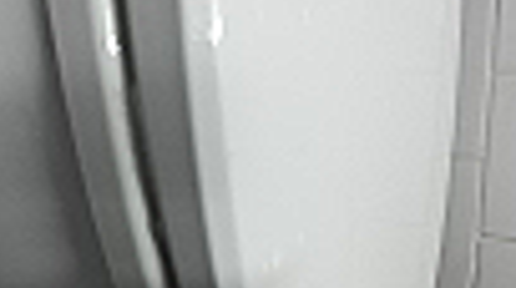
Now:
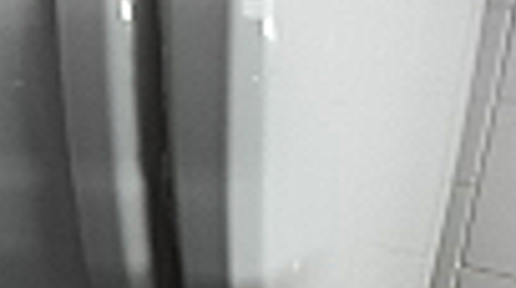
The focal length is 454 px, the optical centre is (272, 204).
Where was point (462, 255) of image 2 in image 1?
[480, 225]
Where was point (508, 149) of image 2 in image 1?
[510, 119]
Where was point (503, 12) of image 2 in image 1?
out of view
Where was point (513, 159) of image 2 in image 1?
out of view
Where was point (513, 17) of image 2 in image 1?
out of view
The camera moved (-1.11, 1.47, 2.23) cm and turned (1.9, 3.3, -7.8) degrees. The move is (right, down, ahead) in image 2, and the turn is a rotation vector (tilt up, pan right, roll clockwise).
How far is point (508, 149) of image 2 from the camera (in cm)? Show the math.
Match in image 1: (510, 119)
Lens distortion: small
Without the rotation = (510, 119) rotated by (-1.9, -3.3, 7.8) degrees = (485, 167)
Shift in x = 485 - 508 = -23 px
Pixels from centre = 485 - 272 = 213 px
Depth = (focal length * move right - pixels from centre * move ahead) / shift = (454 * (-1.11) - 213 * 2.23) / (-23) = (-503.94 - 474.99) / (-23) = -978.93 / (-23) = 42.6 cm
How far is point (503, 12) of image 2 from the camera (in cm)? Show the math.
Match in image 1: out of view, so can't triangulate
Depth by eye: about 41.4 cm
